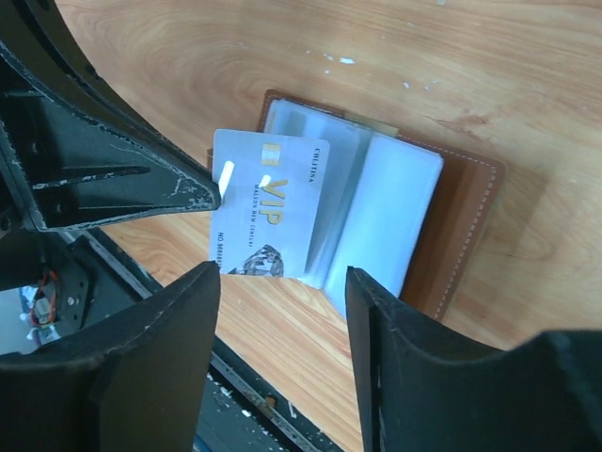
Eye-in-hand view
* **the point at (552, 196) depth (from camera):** 18 centimetres
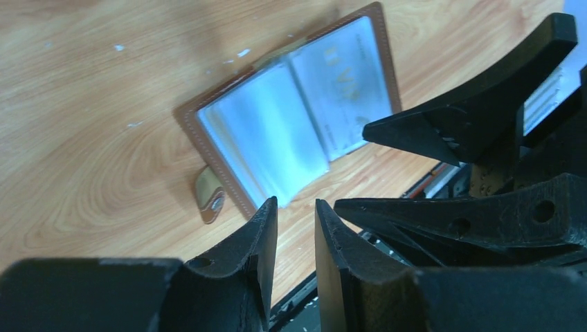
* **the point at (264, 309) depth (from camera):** 8 centimetres
